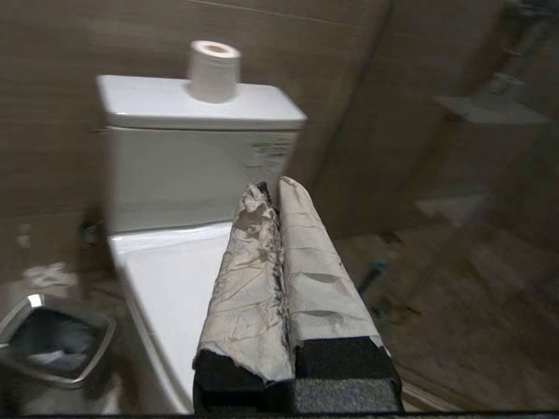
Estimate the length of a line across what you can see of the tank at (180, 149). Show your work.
Physical size ≈ 41.3 cm
Endpoints: (107, 154), (295, 142)
Size in the image = √((295 - 107)² + (154 - 142)²) = 188 px
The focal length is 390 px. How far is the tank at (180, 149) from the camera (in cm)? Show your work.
Distance from the camera = focal length × physical size / size in the image = 390 × 41.3 / 188 = 85.7 cm
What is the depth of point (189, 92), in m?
0.849
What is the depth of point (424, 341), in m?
1.003
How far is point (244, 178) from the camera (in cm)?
90.5
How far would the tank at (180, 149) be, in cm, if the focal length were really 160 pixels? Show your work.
Distance from the camera = focal length × physical size / size in the image = 160 × 41.3 / 188 = 35.1 cm
